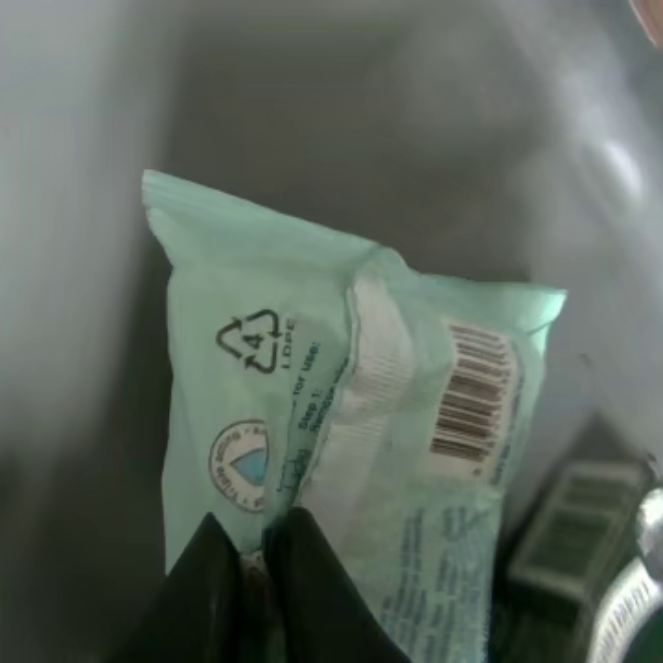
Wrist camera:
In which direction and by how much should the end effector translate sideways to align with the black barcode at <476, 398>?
Right 0.041 metres
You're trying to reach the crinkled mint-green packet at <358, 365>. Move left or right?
Right
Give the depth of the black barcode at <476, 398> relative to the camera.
0.106 metres
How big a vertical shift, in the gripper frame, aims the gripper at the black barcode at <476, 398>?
Up 0.015 metres
